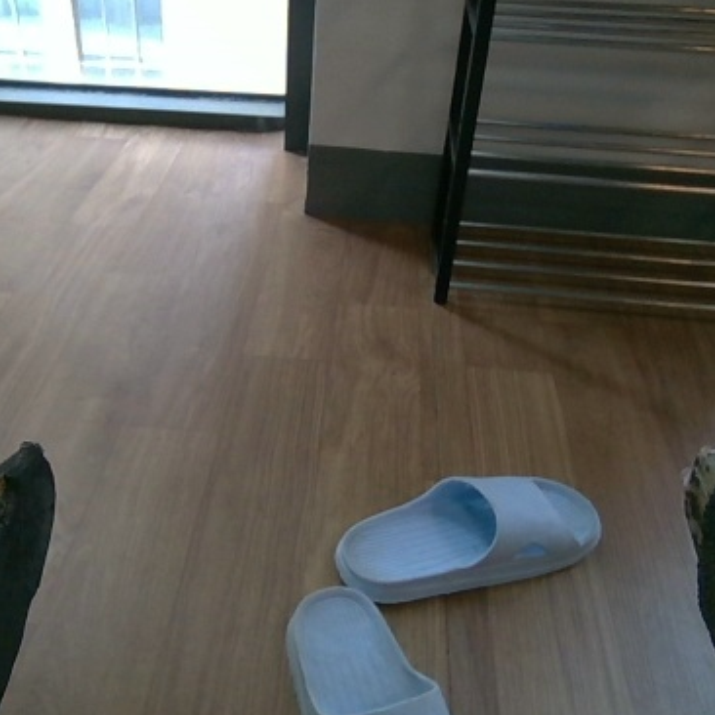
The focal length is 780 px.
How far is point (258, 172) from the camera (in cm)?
131.3
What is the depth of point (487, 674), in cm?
59.7
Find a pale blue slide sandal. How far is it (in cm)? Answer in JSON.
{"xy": [374, 712], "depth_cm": 51.2}
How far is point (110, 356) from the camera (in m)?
0.89
